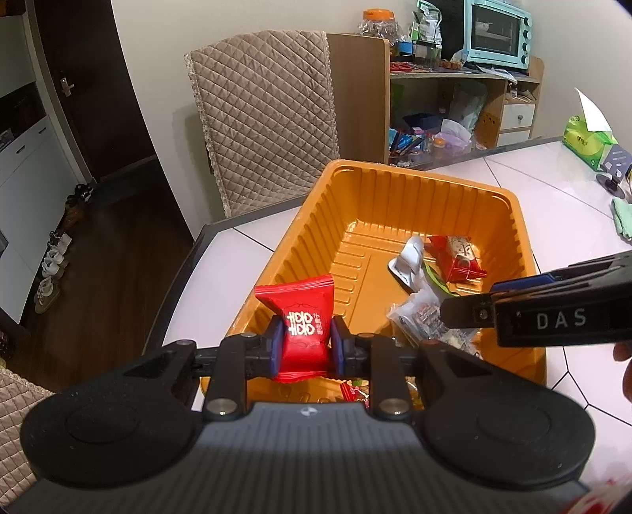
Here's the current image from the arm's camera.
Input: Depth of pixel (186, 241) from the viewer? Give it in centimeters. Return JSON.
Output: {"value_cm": 146.1}
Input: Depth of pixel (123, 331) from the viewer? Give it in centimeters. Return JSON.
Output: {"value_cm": 109.9}
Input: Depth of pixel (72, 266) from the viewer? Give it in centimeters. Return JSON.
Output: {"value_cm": 146.6}
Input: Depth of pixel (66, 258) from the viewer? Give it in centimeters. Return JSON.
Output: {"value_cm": 152.6}
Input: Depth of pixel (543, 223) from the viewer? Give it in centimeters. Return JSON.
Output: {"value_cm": 31.3}
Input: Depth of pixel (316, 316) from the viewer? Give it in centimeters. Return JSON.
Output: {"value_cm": 14.4}
